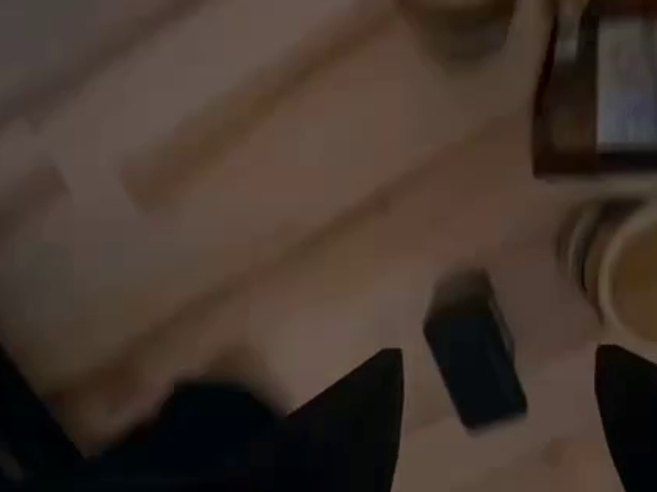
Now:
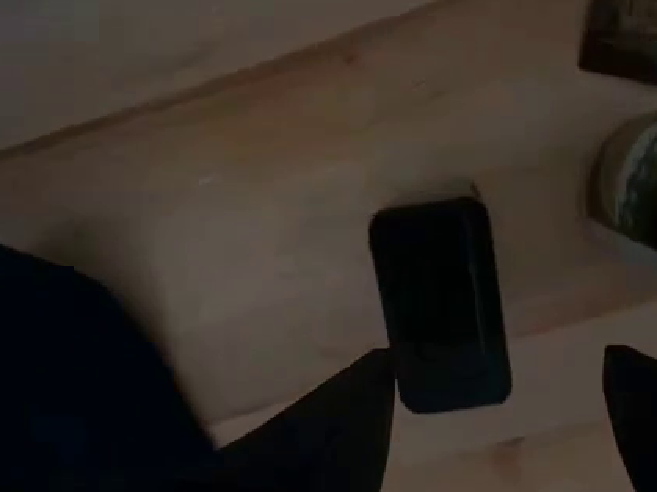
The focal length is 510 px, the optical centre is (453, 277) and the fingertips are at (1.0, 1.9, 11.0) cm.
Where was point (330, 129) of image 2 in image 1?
[381, 256]
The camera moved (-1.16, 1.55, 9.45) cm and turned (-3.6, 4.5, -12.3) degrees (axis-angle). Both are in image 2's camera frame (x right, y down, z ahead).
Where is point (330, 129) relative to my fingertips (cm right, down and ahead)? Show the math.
In image 1: (381, 256)
Lens distortion: small
Without the rotation = (381, 256) rotated by (3.6, -4.5, 12.3) degrees = (349, 204)
Disparity in y = 204 - 129 = 75 px
Pixels from centre = 204 - 277 = -73 px
Depth = (focal length × move down - pixels from centre × move ahead) / disparity = (510 × 1.55 - (-73) × 9.45) / 75 = (790.5 - (-689.85)) / 75 = 1480.35 / 75 = 19.7 cm
Right of the camera = (x - centre x) × depth / focal length = (330 - 453) × 19.7 / 510 = -4.8 cm
Down from the camera = (y - centre y) × depth / focal length = (129 - 277) × 19.7 / 510 = -5.7 cm
From the fingertips = (right, down, depth) - fingertips = (-4.8, -5.7, 19.7) - (1.0, 1.9, 11.0) = (-5.8, -7.6, 8.7) cm
Between the fingers? no
